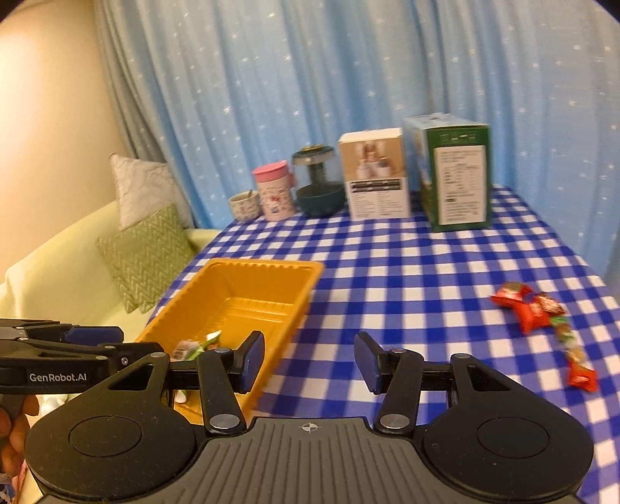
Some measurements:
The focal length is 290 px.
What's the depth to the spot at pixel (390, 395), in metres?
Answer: 0.068 metres.
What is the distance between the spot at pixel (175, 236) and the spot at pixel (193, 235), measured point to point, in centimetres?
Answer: Just about 11.0 centimetres.
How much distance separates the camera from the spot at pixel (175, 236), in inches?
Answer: The camera is 48.6 inches from the spot at pixel (175, 236).
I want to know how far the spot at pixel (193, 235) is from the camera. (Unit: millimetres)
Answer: 1329 millimetres from the camera.
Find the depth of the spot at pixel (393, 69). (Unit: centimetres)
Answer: Depth: 58.7 centimetres.
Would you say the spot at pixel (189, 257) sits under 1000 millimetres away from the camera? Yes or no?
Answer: no
